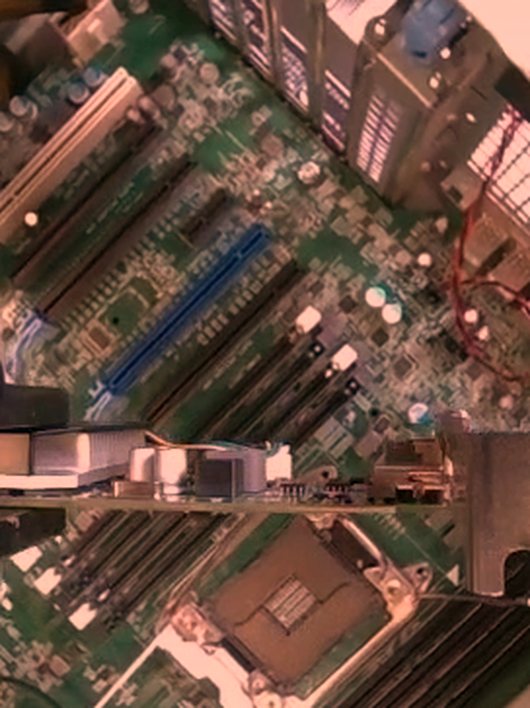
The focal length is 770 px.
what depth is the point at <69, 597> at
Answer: Somewhere near 0.308 meters.
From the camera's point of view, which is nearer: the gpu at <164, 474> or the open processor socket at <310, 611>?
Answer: Closer: the gpu
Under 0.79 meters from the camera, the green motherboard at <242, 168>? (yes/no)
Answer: Yes.
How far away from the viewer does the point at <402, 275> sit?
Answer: Roughly 0.318 meters.
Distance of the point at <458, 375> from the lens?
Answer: It's about 0.315 meters away.
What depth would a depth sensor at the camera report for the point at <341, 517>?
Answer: It's about 0.309 meters away.
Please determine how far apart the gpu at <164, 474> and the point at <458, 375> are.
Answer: They're about 0.192 meters apart.
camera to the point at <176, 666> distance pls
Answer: Its depth is about 0.315 meters.
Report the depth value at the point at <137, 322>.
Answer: Approximately 0.323 meters.
